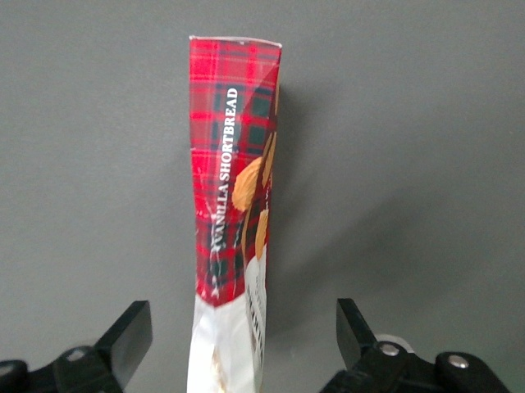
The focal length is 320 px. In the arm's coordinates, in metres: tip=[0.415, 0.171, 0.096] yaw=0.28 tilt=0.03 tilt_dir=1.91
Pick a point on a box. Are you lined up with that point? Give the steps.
Box: at (234, 181)
Spot straight below the gripper: (241, 302)
Offset right in the image ~ 0.000 m
Offset up in the image ~ 0.064 m
Image right, in the arm's axes = (cos(yaw), sin(yaw)) = (cos(0.28), sin(0.28)) = (0.961, 0.276)
Image up, in the arm's axes = (-sin(yaw), cos(yaw)) = (-0.276, 0.961)
Move = offset right * image right + offset up * image up = 0.000 * (0.961, 0.276) + 0.064 * (-0.276, 0.961) = (-0.018, 0.062) m
Target = tip + move = (0.415, 0.171) + (-0.018, 0.062) = (0.397, 0.233) m
Distance to move = sqrt((-0.018)**2 + 0.062**2) = 0.065 m
Lined up (within 0.02 m)? 0.065 >= 0.02, so no
